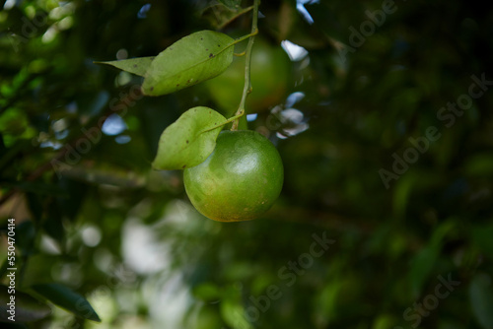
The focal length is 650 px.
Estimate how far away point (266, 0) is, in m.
0.54
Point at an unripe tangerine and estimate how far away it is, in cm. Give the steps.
Pixel: (236, 177)
Endpoints: (195, 208), (275, 149)
Apparent size = sqrt((275 - 195)^2 + (208 - 149)^2) = 99 px
Physical size: about 6.0 cm
Distance from the camera = focal length * physical size / apparent size = 650 * 6.0 / 99 = 39.4 cm
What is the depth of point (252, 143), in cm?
40.3
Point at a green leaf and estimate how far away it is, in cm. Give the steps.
Pixel: (188, 62)
Endpoints: (142, 87), (233, 39)
Apparent size = sqrt((233 - 142)^2 + (87 - 39)^2) = 103 px
Physical size: about 5.8 cm
Distance from the camera = focal length * physical size / apparent size = 650 * 5.8 / 103 = 36.6 cm
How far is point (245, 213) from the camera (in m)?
0.40
